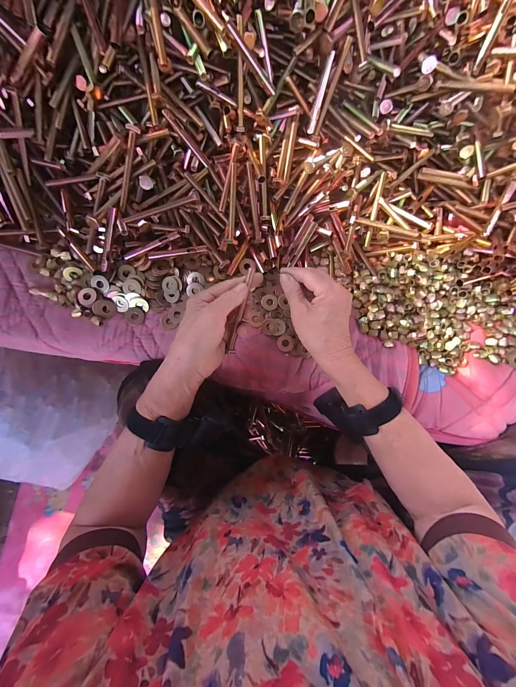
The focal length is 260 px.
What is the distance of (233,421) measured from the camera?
2.530ft

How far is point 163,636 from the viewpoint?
0.192 metres

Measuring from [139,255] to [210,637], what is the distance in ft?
1.327

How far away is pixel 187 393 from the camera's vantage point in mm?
280

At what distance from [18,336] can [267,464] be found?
40.0cm

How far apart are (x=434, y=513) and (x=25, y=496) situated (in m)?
1.094

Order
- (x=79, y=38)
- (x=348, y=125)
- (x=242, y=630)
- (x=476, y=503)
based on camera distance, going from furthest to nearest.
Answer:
(x=348, y=125), (x=79, y=38), (x=476, y=503), (x=242, y=630)

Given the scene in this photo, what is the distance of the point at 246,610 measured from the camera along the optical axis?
0.191 m

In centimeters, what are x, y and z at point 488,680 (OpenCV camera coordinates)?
(13.4, 19.6, 15.1)

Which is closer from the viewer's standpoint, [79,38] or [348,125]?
[79,38]

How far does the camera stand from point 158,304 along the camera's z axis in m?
0.377

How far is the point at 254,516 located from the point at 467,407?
33.9cm

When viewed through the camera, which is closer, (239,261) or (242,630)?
(242,630)

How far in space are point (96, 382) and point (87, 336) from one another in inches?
14.91

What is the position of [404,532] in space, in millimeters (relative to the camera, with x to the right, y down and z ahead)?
(149, 192, 263)

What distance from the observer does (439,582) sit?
203 mm

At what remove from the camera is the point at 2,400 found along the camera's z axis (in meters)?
0.508

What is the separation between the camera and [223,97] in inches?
13.81

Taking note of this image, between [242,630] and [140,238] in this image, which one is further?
[140,238]

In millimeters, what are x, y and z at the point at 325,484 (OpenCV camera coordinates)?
(100, 210, 387)

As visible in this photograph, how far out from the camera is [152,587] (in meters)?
0.230

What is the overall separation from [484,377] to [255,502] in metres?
0.372

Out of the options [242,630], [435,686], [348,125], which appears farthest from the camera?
[348,125]
